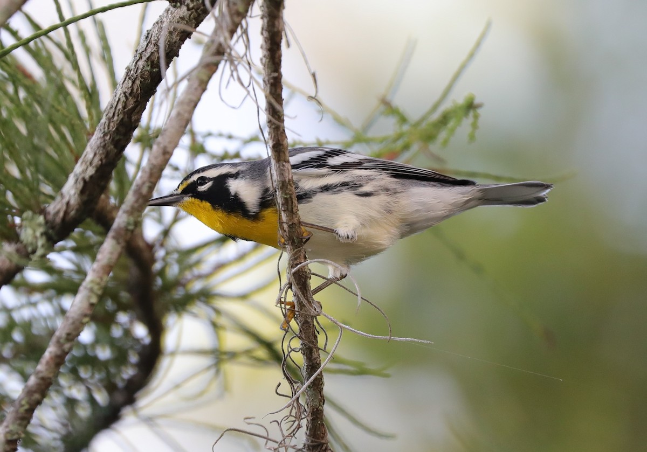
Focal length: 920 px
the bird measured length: 128 mm
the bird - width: 42 mm
